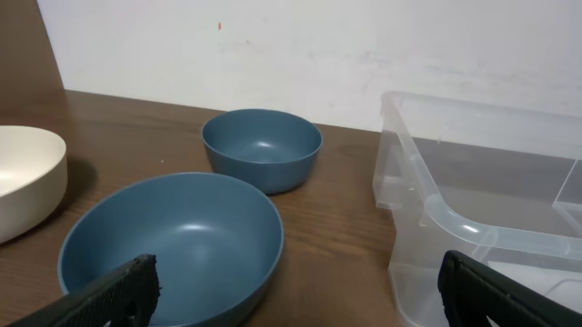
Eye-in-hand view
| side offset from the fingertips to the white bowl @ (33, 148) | Left: 31.1cm. |
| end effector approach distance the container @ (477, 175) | 31.5cm. |
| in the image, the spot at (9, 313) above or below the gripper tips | Below. |
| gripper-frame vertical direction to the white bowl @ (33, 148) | Down. |
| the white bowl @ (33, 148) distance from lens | 34.9cm. |
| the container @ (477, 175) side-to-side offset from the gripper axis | Right: 27.5cm. |
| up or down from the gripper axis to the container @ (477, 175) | Down. |
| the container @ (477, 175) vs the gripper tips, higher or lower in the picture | Higher. |
